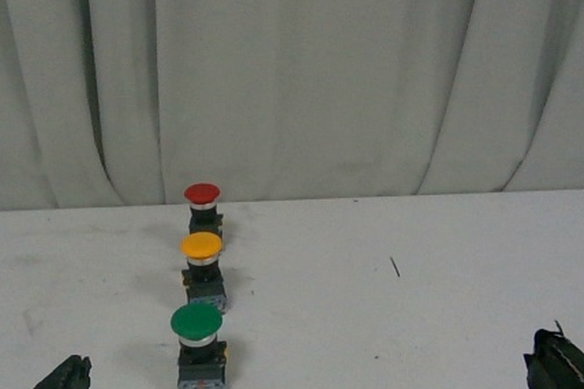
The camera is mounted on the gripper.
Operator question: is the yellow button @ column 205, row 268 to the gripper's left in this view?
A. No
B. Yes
B. Yes

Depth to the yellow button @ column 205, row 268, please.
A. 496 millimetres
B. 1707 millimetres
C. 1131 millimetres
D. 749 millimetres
A. 496 millimetres

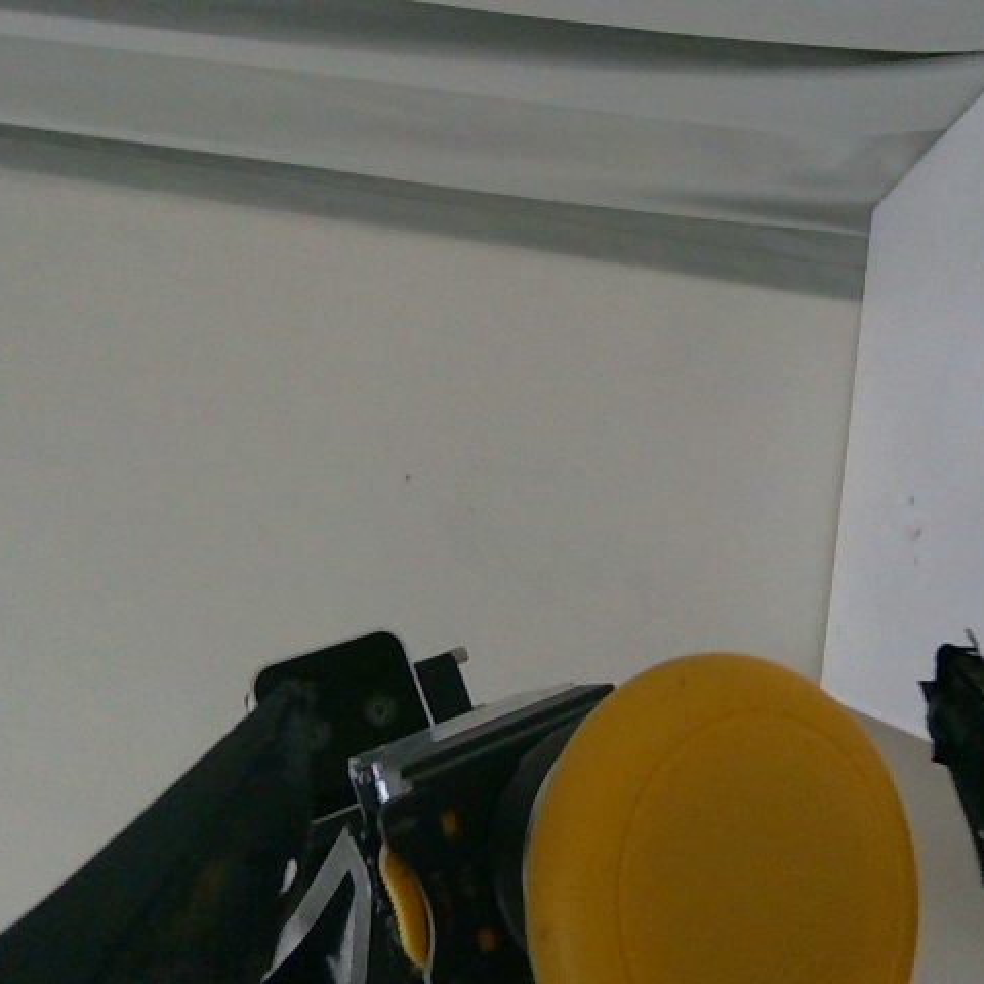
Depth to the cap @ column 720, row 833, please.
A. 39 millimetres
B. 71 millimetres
B. 71 millimetres

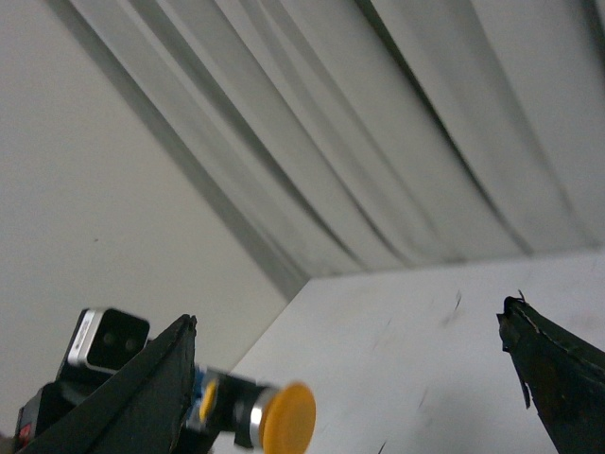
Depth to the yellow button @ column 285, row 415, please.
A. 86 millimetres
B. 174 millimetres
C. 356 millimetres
B. 174 millimetres

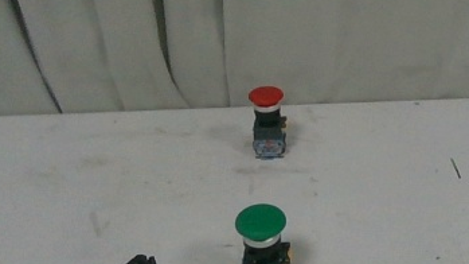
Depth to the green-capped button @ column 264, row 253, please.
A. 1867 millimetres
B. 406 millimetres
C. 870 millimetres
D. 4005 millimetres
B. 406 millimetres

